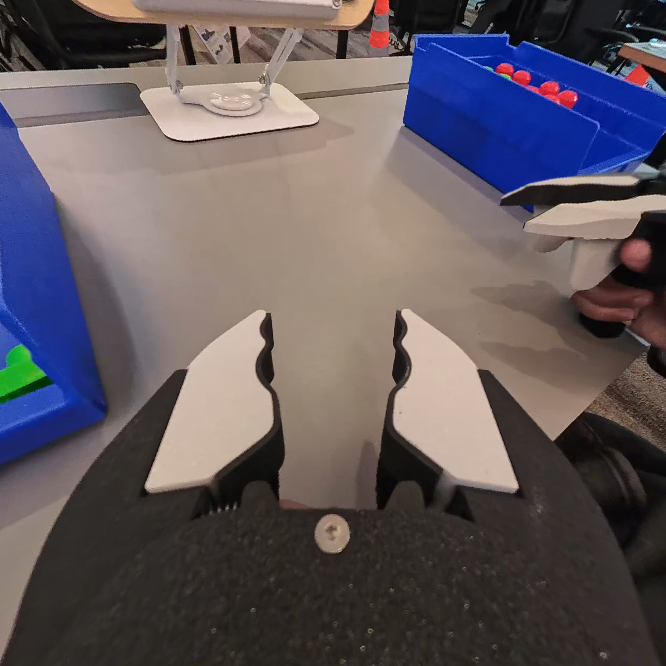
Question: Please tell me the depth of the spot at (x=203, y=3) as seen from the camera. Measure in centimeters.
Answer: approx. 27.1 cm

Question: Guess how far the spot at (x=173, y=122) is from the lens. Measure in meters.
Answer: approx. 0.387 m

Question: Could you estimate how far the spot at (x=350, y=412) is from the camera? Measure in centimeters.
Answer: approx. 19.7 cm

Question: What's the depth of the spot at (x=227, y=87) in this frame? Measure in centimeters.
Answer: approx. 47.0 cm

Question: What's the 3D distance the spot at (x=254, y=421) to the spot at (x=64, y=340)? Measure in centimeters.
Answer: approx. 14.0 cm

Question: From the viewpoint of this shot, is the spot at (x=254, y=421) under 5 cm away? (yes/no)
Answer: no

